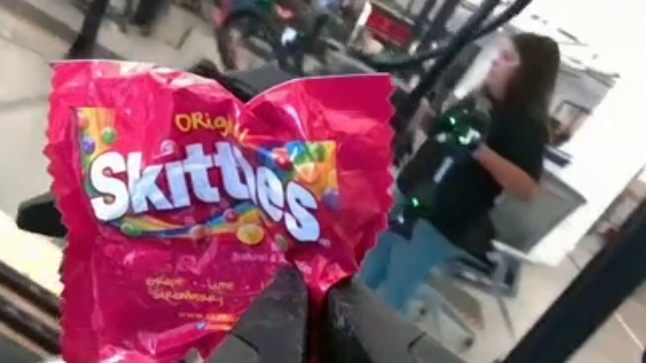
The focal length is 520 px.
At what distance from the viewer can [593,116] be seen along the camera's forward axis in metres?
4.272

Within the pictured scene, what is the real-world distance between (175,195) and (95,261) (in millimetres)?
25

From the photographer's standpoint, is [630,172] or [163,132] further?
[630,172]

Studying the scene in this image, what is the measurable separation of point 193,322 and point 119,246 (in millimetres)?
24

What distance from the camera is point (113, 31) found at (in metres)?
5.285

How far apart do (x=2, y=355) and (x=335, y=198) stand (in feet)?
2.038

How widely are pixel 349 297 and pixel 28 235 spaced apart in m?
0.834

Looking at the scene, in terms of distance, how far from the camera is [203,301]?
0.116m

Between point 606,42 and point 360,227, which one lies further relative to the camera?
point 606,42

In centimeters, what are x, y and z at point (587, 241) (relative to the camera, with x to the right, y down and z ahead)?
(203.4, 47.4, 424.5)

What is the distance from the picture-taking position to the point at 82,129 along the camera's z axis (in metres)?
0.109

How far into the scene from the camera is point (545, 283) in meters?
4.059

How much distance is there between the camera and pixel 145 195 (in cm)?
11.1

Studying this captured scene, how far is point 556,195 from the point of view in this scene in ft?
11.462

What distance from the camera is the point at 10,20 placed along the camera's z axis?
167.08 inches

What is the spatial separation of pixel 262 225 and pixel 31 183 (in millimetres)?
2706

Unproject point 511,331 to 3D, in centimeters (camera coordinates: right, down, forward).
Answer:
(127.0, 102.4, 363.6)

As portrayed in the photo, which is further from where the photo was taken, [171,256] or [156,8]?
[156,8]

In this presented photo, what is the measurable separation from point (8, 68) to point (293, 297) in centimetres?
405.0

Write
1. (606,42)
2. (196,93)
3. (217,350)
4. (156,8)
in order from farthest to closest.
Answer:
(156,8), (606,42), (196,93), (217,350)

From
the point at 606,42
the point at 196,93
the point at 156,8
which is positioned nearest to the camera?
the point at 196,93

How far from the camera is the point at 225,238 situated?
0.114 metres

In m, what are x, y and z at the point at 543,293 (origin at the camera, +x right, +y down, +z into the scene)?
(1.631, 0.837, 4.027)
